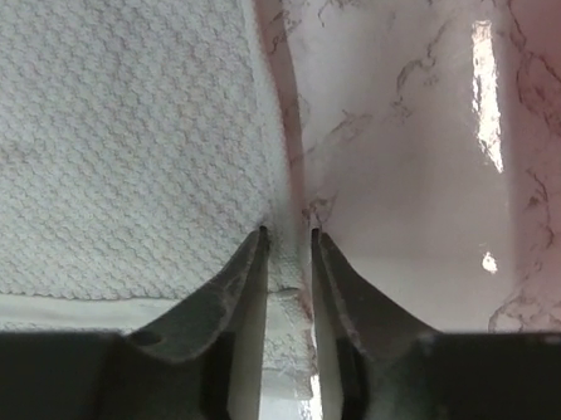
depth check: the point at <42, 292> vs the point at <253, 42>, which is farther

The point at <42, 292>

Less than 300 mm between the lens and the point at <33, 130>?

Yes

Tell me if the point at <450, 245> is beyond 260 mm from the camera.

No

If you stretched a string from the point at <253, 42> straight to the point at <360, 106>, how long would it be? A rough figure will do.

~33 mm

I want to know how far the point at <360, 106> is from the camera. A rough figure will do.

~131 mm

